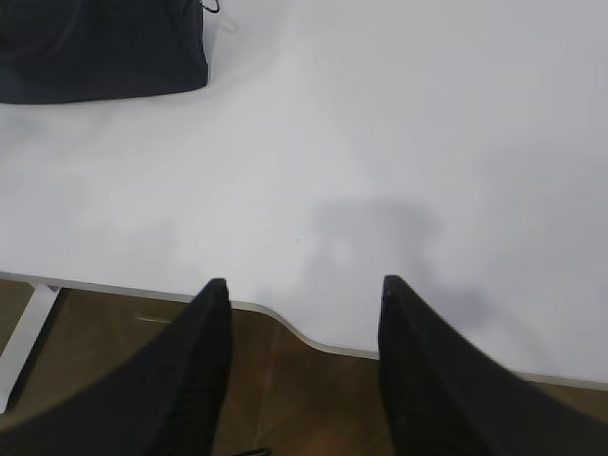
Report the depth value at the lunch bag at [96, 48].
[A] 34 inches
[B] 9 inches
[C] 17 inches
[C]
What distance separates pixel [119, 109] from the camera?
[A] 10 inches
[B] 19 inches
[B]
How far away from the viewer does pixel [262, 403] sit?
[A] 26 inches
[B] 42 inches
[B]
